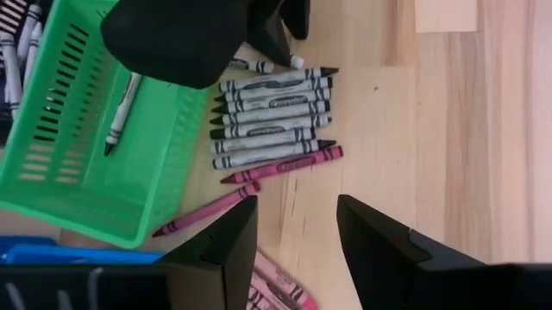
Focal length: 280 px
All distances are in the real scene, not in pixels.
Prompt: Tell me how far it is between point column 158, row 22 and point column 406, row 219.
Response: 0.184 m

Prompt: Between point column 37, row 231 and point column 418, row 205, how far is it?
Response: 0.300 m

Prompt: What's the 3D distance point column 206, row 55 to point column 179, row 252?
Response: 0.074 m

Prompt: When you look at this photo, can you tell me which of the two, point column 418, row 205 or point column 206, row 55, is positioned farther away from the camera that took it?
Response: Point column 418, row 205

